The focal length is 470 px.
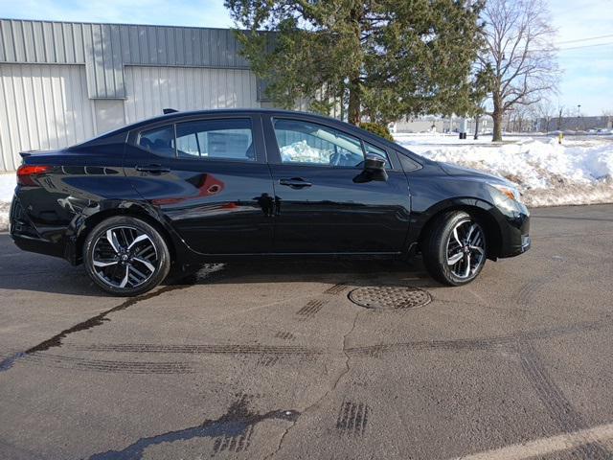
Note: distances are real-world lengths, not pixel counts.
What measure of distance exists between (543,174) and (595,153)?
2.91m

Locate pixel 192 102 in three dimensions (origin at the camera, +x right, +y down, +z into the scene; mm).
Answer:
(-3715, -4150, 15320)

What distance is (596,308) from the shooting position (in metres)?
4.11

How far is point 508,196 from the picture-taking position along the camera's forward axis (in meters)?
4.66

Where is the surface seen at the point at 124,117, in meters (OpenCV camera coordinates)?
(-5.78, -3.56, 14.95)

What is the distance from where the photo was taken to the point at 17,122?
14.3 meters

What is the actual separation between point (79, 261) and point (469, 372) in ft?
11.5

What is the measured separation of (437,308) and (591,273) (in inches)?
85.0

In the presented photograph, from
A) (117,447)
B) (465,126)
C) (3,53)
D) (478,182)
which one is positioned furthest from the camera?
(465,126)

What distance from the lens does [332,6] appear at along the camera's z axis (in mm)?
13180

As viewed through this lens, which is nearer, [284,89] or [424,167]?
[424,167]

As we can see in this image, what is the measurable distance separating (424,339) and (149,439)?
2.03m

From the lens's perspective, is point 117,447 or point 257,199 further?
point 257,199

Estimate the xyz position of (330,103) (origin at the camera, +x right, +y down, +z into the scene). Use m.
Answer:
(0.78, -4.00, 14.99)

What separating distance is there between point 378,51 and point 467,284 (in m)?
11.3

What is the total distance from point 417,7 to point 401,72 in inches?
70.8

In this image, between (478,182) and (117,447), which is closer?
(117,447)

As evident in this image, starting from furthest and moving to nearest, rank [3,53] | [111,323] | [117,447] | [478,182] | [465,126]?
[465,126] → [3,53] → [478,182] → [111,323] → [117,447]

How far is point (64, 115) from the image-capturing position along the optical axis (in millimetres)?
14570

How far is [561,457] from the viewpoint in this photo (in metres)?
2.26

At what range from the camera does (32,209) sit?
4.26 metres

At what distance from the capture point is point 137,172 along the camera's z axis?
13.9 feet

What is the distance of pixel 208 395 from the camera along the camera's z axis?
2797mm
